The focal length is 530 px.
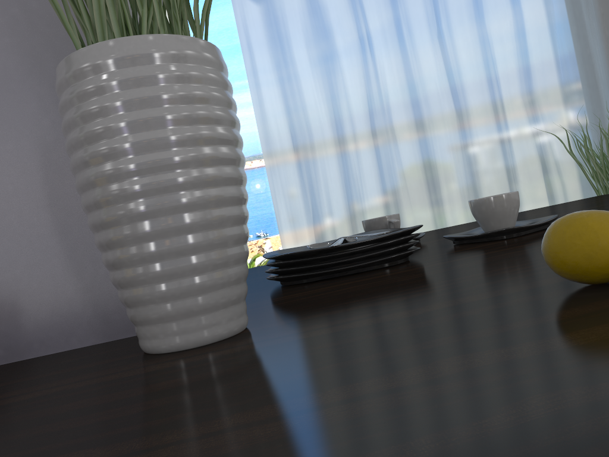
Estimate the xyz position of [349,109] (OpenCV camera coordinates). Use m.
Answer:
(0.31, -0.81, 3.61)

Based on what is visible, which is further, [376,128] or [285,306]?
[376,128]

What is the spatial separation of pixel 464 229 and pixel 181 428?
105cm

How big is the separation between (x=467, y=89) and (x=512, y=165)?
0.62 metres

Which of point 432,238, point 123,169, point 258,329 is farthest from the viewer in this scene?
point 432,238

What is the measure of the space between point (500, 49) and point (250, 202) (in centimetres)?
206

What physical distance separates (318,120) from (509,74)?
1.39 meters

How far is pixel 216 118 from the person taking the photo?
424 millimetres

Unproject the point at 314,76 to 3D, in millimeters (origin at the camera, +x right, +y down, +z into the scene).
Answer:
(66, -1021, 3544)

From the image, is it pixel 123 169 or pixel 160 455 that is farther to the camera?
pixel 123 169

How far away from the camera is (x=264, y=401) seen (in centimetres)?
25

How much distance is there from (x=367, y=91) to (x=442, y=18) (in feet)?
2.50

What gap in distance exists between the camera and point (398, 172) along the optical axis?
143 inches

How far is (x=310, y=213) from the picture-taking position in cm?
352

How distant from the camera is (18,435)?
279mm

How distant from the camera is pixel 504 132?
3.69 metres

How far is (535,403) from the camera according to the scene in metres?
0.19

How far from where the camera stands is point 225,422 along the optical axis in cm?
24

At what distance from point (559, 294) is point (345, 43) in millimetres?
3494

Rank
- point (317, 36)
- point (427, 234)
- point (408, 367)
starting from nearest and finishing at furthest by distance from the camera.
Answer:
point (408, 367) → point (427, 234) → point (317, 36)

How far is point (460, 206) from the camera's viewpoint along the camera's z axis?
11.9 feet

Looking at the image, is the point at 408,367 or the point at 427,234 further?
the point at 427,234

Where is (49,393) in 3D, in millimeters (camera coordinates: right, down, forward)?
(-177, 114, 366)
